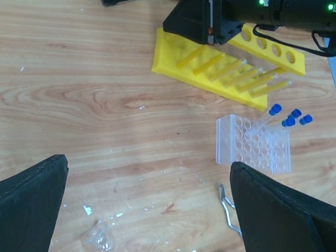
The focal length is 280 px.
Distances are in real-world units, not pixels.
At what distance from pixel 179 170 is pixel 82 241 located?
167 millimetres

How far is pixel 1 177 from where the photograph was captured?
0.297 m

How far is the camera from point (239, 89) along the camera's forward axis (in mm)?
496

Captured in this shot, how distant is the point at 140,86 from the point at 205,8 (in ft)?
0.505

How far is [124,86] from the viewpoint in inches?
15.84

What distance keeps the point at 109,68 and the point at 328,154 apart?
0.498 metres

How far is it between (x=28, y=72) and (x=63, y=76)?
0.141ft

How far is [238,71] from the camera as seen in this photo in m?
0.470

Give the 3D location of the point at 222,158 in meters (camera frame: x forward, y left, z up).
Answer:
(0.457, -0.086, -0.051)

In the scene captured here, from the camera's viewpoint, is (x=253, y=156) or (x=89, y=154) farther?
(x=253, y=156)

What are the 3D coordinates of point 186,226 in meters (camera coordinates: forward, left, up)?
(0.403, -0.026, -0.144)

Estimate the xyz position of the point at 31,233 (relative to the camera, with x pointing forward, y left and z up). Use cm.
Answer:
(10.3, 5.2, -4.1)

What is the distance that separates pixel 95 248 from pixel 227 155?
0.777 feet

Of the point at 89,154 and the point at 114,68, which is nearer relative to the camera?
the point at 89,154

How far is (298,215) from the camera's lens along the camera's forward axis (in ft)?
0.272

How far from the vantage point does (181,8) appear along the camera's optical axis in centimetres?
34.2

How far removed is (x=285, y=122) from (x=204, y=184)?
157 mm

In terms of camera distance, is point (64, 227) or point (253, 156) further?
point (253, 156)

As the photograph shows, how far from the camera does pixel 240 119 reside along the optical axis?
0.463 m

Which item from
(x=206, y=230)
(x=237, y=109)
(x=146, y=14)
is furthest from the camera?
(x=237, y=109)

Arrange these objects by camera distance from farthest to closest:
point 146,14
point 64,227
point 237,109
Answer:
point 237,109
point 146,14
point 64,227

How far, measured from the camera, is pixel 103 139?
0.368 meters

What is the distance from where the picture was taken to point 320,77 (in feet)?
2.194
